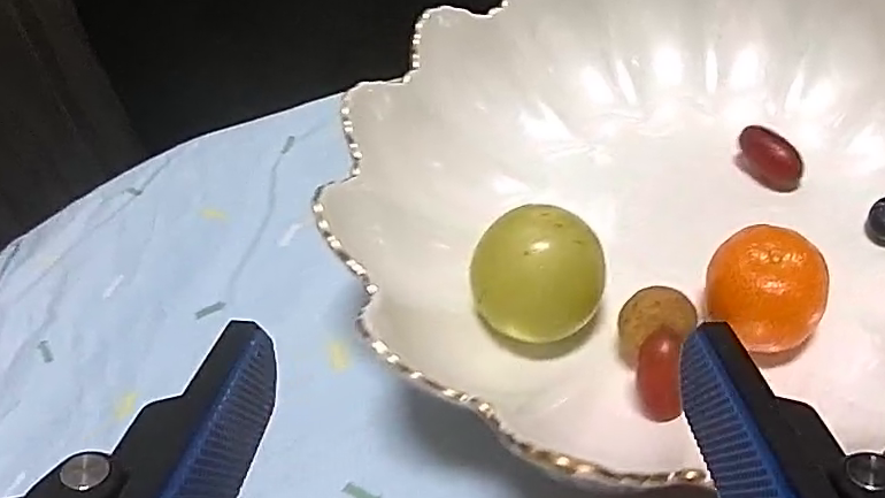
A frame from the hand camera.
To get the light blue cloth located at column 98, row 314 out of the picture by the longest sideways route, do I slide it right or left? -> right
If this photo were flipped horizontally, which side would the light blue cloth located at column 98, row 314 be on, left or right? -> right
